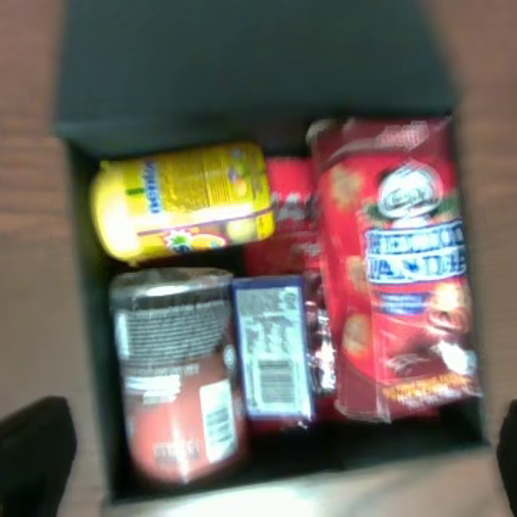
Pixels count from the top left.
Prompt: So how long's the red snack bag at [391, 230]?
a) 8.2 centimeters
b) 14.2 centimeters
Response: b) 14.2 centimeters

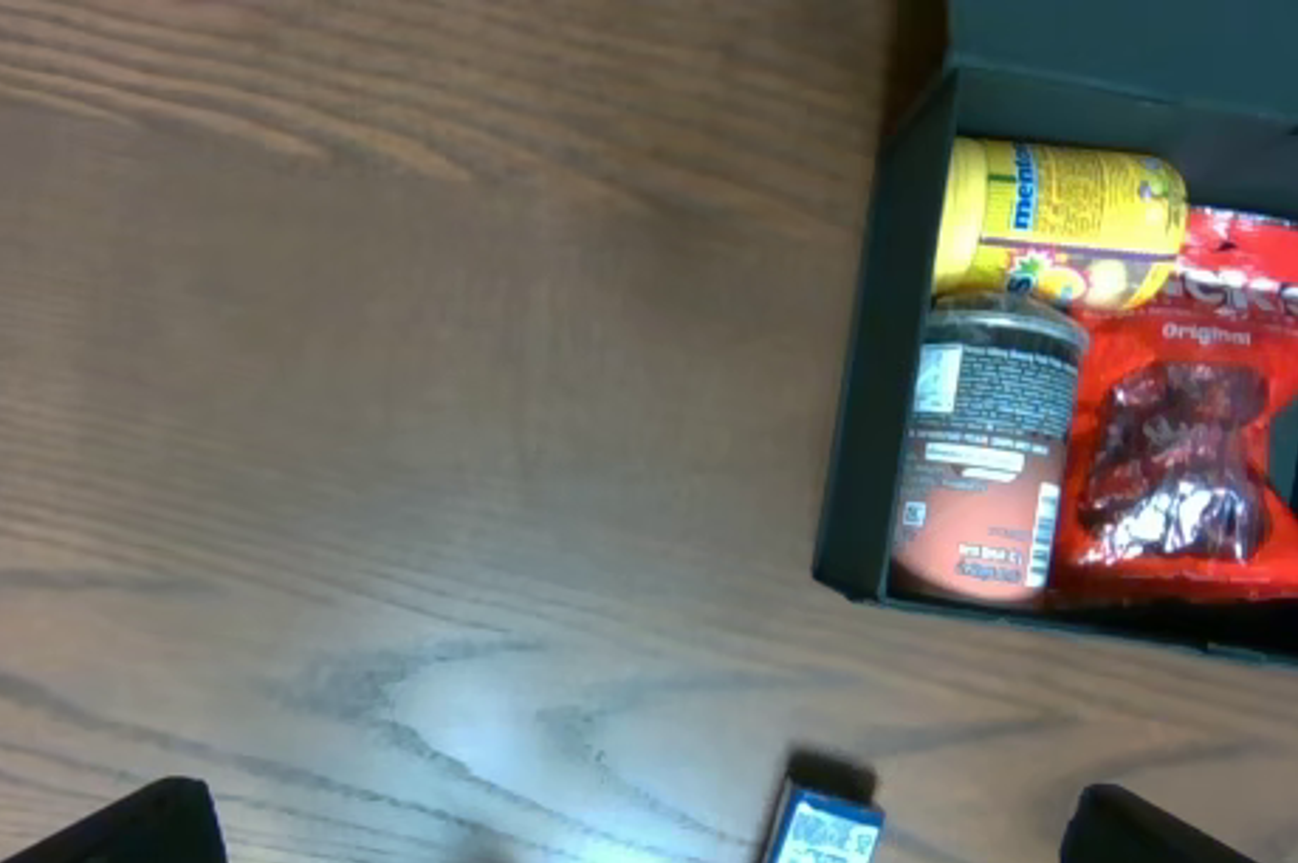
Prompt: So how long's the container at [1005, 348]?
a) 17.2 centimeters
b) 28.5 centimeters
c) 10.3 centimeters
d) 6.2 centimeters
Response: c) 10.3 centimeters

